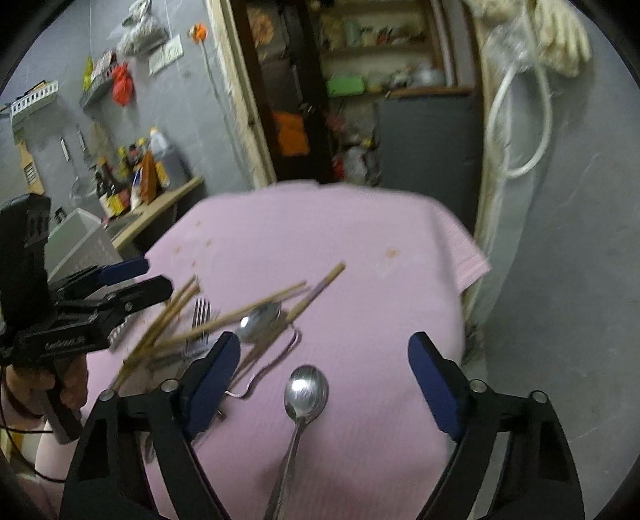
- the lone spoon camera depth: 16.5 centimetres
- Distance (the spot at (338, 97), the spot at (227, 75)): 135.0 centimetres
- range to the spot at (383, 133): 83.9 centimetres
